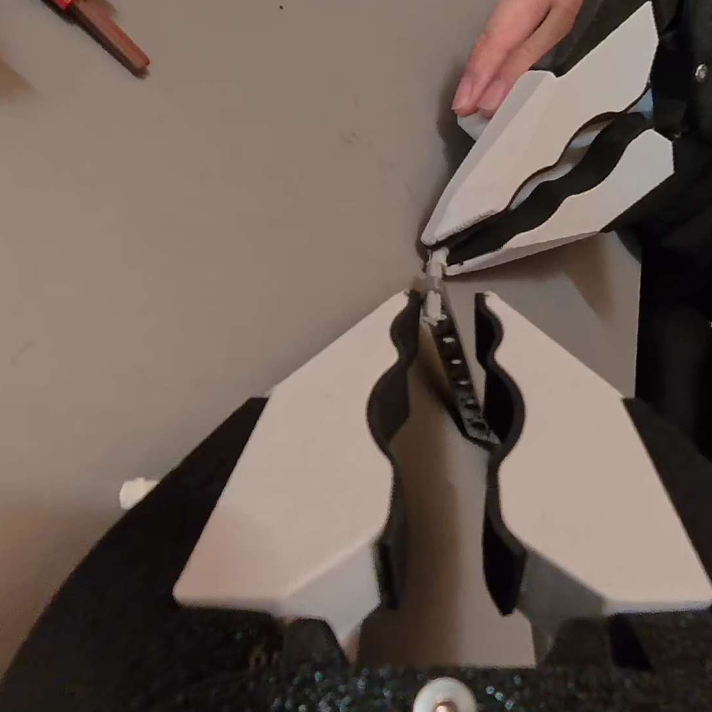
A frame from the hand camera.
Query: Tell me how far into the scene pixel (17, 125) sits, measured from the camera.
Result: 4 in.
Query: Say which is nearer to the lens: pixel (706, 130) or pixel (642, 271).
Result: Pixel (706, 130).
Query: Would pixel (57, 447) be more than 1.7 in from the camera in this shot? Write 1 for yes and 0 for no.
Result: 1
Query: I'd like the distance from the camera to pixel (157, 342).
Result: 5 in.
Query: Any idea how far pixel (84, 498) is from pixel (706, 130)?
Result: 9 in.
Query: How far back from the lens is pixel (84, 498)?
Result: 4 in.
Query: i need the depth for pixel (64, 87)
Result: 5 in.
